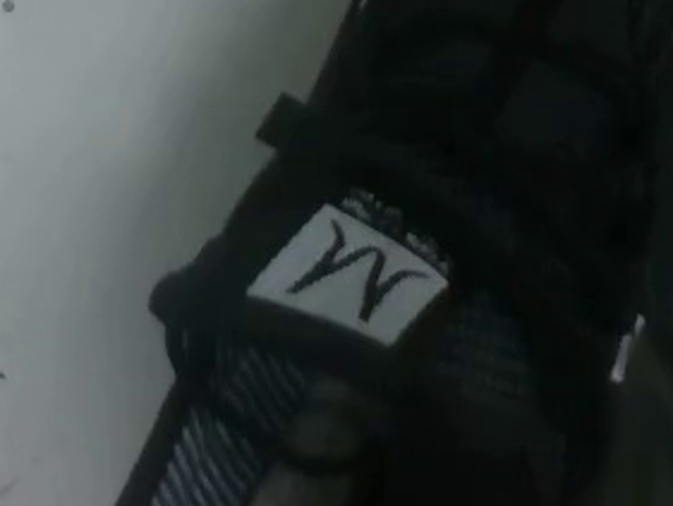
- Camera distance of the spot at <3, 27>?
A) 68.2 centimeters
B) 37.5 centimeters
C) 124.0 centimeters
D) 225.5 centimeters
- B) 37.5 centimeters
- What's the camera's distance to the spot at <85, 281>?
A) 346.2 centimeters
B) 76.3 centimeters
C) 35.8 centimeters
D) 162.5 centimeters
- C) 35.8 centimeters
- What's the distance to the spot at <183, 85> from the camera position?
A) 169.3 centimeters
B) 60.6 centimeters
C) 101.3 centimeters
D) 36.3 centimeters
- D) 36.3 centimeters
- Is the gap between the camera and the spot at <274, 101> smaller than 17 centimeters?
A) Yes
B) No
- B) No
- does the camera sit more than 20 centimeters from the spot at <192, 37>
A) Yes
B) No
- A) Yes
